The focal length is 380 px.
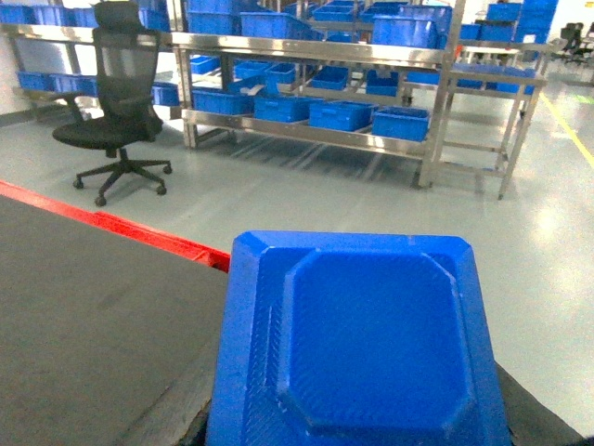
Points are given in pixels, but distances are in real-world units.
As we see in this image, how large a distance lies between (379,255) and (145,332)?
1.207ft

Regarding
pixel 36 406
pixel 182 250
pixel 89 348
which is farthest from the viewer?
pixel 182 250

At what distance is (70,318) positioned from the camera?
0.387 meters

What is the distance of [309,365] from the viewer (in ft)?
0.200

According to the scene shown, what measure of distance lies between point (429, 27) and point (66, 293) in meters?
2.351

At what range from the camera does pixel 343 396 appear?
2.41 inches

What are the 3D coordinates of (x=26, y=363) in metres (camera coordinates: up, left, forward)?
(-0.117, 0.250, 0.335)

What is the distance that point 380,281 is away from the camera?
6.6cm

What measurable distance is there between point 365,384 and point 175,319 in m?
0.369

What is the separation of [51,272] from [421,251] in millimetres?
508

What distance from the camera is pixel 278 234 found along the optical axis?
0.232 ft

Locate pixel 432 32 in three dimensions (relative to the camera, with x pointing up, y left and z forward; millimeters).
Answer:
(1193, -756, 2206)

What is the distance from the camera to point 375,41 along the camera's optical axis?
2.285 metres

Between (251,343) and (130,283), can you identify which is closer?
(251,343)

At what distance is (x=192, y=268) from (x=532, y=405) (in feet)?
1.439

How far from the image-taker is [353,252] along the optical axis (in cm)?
6.6

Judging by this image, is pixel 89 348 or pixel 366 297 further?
pixel 89 348

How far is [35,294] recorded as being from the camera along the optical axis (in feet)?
1.374

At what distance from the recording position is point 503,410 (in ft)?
0.207

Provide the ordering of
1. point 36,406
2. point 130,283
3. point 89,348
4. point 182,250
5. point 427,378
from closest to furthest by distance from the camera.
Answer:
point 427,378
point 36,406
point 89,348
point 130,283
point 182,250

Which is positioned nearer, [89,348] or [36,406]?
[36,406]

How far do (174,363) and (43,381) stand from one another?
0.353ft

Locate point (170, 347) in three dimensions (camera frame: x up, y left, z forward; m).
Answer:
(-0.110, 0.130, 0.362)
